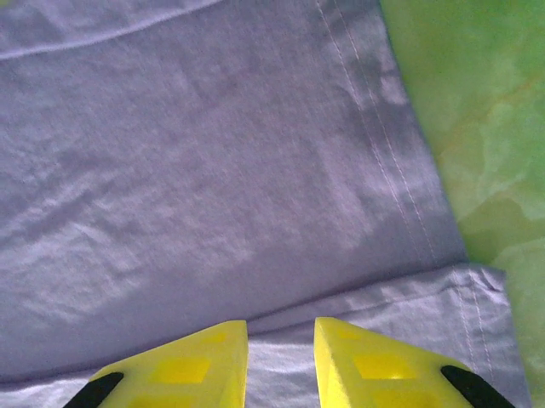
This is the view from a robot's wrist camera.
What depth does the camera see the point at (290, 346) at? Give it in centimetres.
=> 18.5 cm.
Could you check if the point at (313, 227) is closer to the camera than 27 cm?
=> Yes.
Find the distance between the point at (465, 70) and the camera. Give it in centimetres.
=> 13.3 cm.
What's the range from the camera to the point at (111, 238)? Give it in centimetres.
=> 18.1 cm.
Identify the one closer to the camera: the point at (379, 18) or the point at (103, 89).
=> The point at (379, 18).
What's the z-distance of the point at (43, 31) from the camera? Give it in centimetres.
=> 15.3 cm.
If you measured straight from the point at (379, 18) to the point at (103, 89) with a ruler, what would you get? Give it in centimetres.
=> 12.8 cm.
